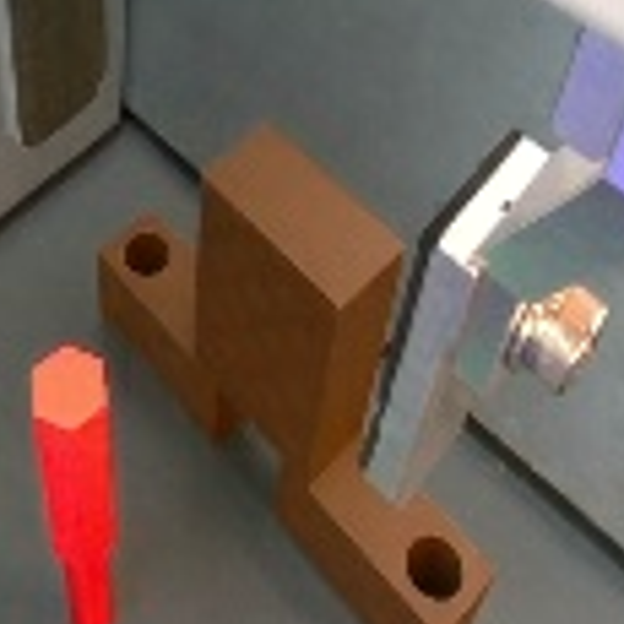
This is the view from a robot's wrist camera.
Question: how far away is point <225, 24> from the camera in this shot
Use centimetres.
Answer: Approximately 41.0 centimetres.

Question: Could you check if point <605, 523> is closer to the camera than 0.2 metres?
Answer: No

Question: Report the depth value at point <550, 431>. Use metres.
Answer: The camera is 0.351 metres from point <550, 431>.

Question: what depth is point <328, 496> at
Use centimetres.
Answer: Estimated at 30.1 centimetres.

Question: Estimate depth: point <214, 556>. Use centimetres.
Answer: Estimated at 31.6 centimetres.

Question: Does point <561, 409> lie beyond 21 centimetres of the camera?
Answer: Yes

